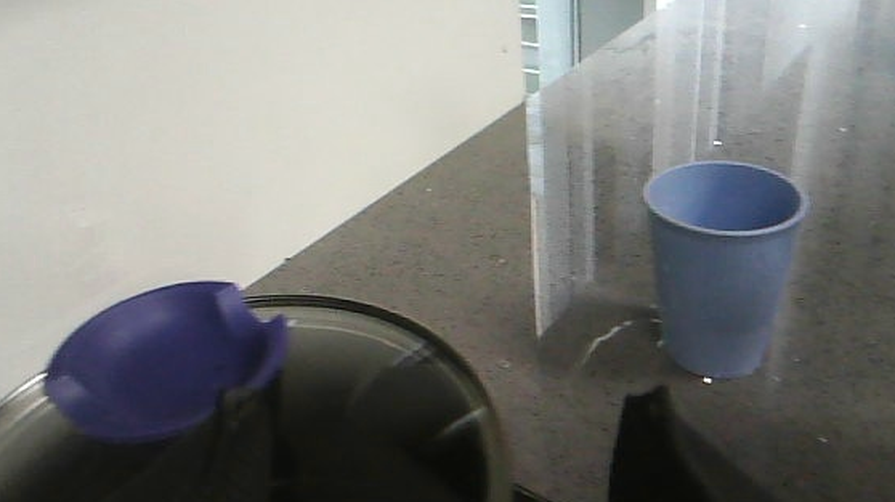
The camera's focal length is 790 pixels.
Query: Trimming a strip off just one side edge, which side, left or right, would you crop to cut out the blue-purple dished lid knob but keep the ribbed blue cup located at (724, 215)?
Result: left
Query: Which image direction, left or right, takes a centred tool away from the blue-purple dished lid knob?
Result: right
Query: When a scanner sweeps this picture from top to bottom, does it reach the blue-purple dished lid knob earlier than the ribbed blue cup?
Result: no
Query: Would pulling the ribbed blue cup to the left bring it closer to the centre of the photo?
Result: yes
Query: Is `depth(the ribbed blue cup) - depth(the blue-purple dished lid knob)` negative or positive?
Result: positive
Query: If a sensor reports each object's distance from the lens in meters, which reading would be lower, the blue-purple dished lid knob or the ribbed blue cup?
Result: the blue-purple dished lid knob
